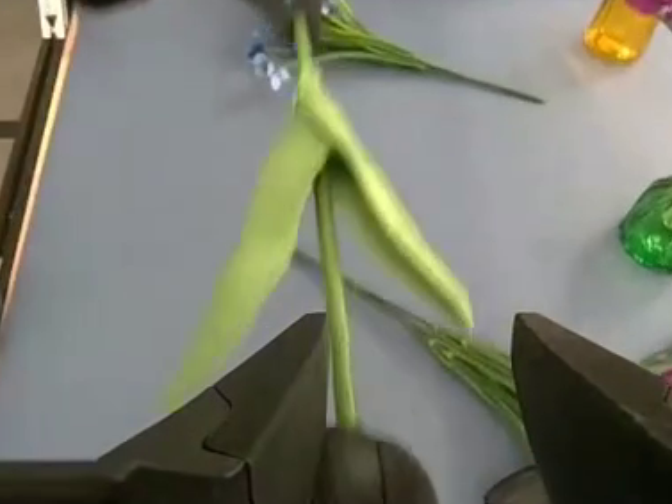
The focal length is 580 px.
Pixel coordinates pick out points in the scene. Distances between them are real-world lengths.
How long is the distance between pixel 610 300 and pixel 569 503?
0.38 meters

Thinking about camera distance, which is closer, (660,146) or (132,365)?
(132,365)

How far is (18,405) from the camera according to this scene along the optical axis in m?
0.36

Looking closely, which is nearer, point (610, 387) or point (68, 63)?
point (610, 387)

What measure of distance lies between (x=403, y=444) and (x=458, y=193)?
0.22 m

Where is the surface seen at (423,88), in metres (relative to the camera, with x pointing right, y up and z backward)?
(0.085, 0.158, -0.551)

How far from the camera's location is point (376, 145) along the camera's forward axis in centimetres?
50.1

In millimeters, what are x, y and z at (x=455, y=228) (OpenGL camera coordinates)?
(95, 18, -452)

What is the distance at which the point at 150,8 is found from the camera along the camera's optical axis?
600mm

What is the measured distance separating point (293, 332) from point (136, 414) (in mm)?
294

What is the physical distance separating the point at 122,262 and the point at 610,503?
39.3 cm

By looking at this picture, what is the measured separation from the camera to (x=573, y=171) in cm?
49.8

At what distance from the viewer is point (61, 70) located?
53.6 cm

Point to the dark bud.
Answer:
[368, 503]

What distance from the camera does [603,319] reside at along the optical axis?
1.343ft

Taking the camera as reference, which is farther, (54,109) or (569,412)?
(54,109)

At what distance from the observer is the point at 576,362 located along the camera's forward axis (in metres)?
0.08

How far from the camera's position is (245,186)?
0.47 meters
